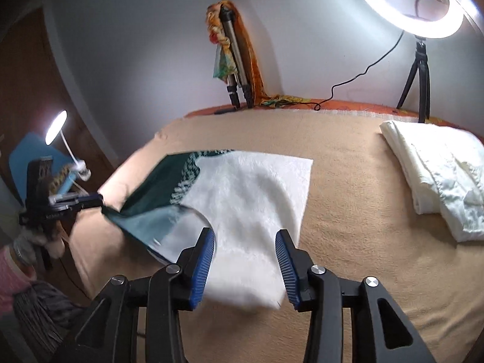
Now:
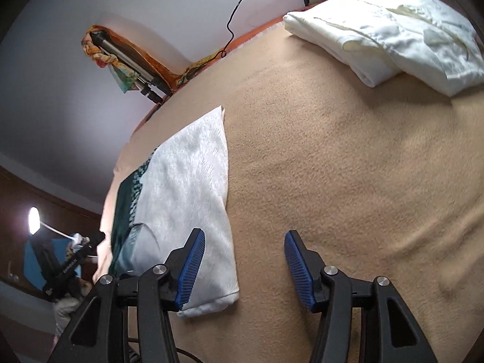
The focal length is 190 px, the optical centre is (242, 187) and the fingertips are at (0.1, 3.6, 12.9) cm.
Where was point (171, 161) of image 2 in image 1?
[250, 171]
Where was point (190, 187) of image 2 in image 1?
[266, 208]
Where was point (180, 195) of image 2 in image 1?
[254, 209]
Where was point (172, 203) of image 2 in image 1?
[242, 211]
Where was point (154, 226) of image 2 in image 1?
[216, 224]
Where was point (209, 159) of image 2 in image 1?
[290, 199]
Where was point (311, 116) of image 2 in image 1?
[374, 212]
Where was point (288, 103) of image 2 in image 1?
[363, 193]
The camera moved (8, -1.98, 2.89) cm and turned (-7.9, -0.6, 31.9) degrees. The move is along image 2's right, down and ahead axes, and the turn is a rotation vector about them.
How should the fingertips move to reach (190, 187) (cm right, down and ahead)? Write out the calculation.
Match in image 1: (266, 208)
Lens distortion: small
With the camera's turn undone = (266, 208) rotated by (7.9, 0.6, -31.9) degrees = (268, 167)
Shift in x = 268 - 190 = 78 px
Pixels from centre = 268 - 242 = 26 px
Depth = (focal length * move right - pixels from centre * move ahead) / shift = (190 * 8 - 26 * 2.89) / 78 = (1520 - 75.14) / 78 = 1444.86 / 78 = 18.5 cm
Right of the camera = (x - centre x) * depth / focal length = (190 - 242) * 18.5 / 190 = -5.1 cm
Down from the camera = (y - centre y) * depth / focal length = (187 - 187) * 18.5 / 190 = 0.0 cm
Offset = (right, down, depth) - fingertips = (-5.1, 0.0, 18.5) - (0.1, 3.6, 12.9) = (-5.2, -3.6, 5.6) cm
If I closed now, would that point be between the fingertips? no
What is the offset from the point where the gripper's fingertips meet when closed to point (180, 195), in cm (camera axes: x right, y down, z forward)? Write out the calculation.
Match in image 1: (254, 209)
Lens distortion: small
With the camera's turn undone = (254, 209) rotated by (7.9, 0.6, -31.9) degrees = (259, 174)
Shift in x = 259 - 180 = 79 px
Pixels from centre = 259 - 242 = 17 px
Depth = (focal length * move right - pixels from centre * move ahead) / shift = (190 * 8 - 17 * 2.89) / 79 = (1520 - 49.13) / 79 = 1470.87 / 79 = 18.6 cm
Right of the camera: about -6.3 cm
Down from the camera: about 0.9 cm
Offset = (right, down, depth) - fingertips = (-6.3, 0.9, 18.6) - (0.1, 3.6, 12.9) = (-6.4, -2.7, 5.7) cm
If I closed now, would that point be between the fingertips? no
